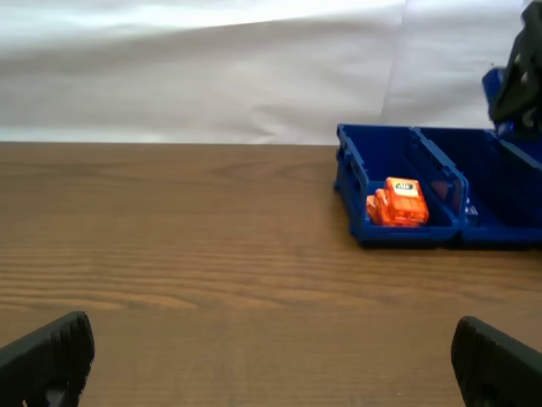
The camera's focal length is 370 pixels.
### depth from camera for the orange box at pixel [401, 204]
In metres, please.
0.390

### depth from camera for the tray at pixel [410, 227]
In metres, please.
0.371

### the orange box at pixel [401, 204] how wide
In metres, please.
0.038

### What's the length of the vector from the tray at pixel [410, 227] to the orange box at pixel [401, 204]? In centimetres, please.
2.9

